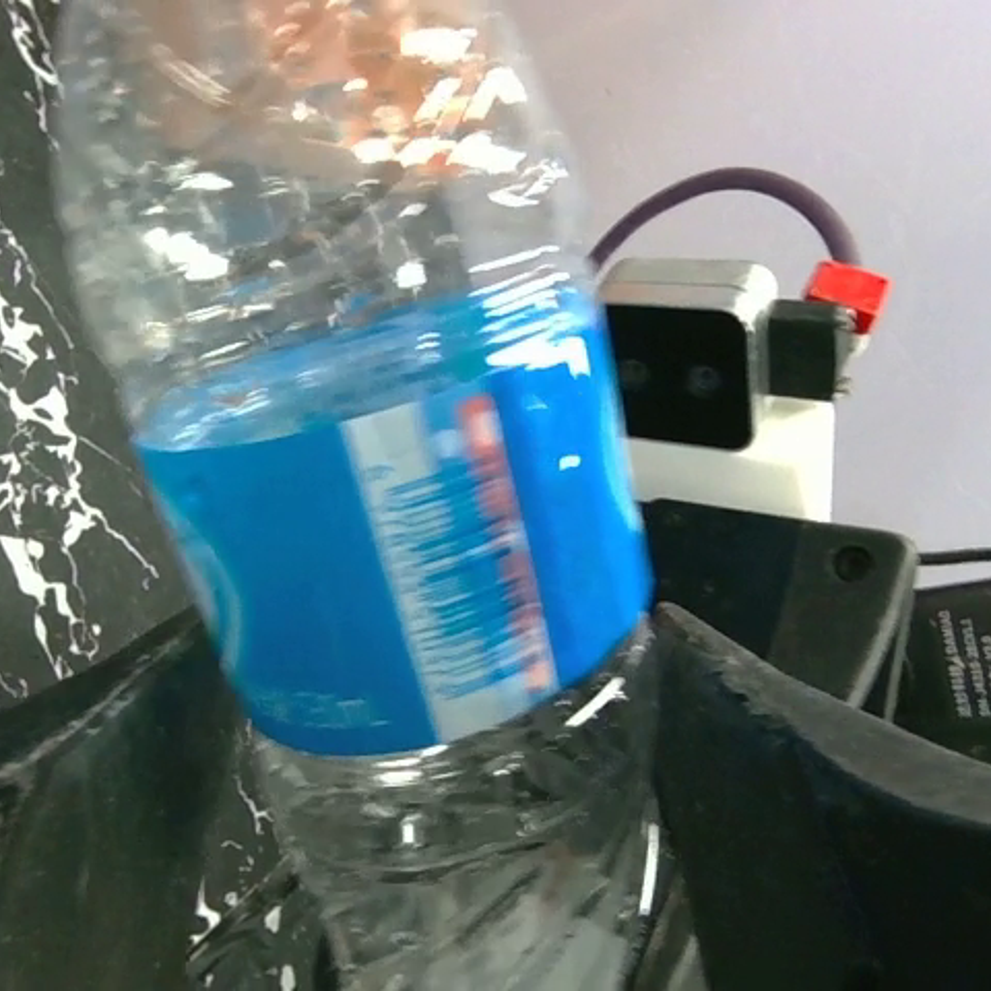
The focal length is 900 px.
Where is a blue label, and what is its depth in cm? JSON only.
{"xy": [409, 537], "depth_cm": 9.1}
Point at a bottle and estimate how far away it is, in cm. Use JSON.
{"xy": [323, 201], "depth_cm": 8.8}
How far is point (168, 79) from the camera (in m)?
0.087
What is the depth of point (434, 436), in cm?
8.9
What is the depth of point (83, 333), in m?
0.407
